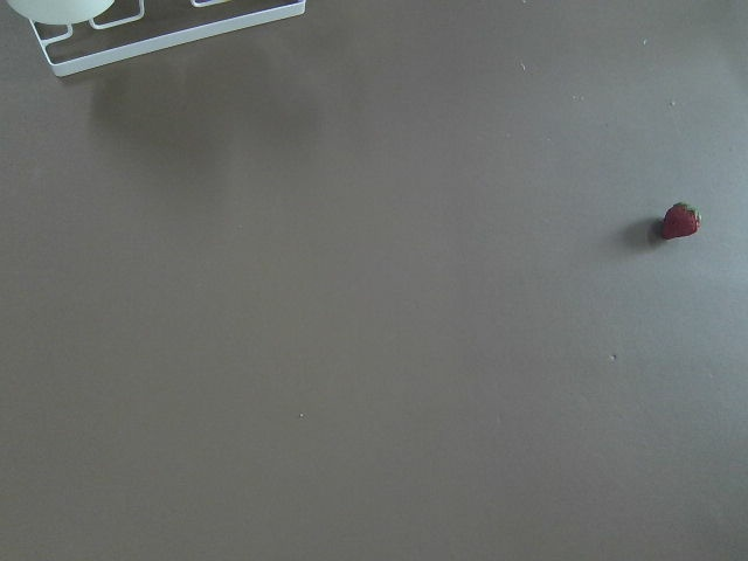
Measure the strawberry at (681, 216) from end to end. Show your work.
Actual span ≈ 3.2 cm
Endpoints: (681, 202), (681, 236)
Span in the image = 236 − 202 = 34 px
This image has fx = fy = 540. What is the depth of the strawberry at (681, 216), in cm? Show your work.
Depth = focal length × actual span / span in the image = 540 × 3.2 / 34 = 50.8 cm
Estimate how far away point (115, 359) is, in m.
0.398
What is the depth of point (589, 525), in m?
0.437
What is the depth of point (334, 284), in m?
0.450
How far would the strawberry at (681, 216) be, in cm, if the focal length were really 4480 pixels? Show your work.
Depth = focal length × actual span / span in the image = 4480 × 3.2 / 34 = 421.6 cm
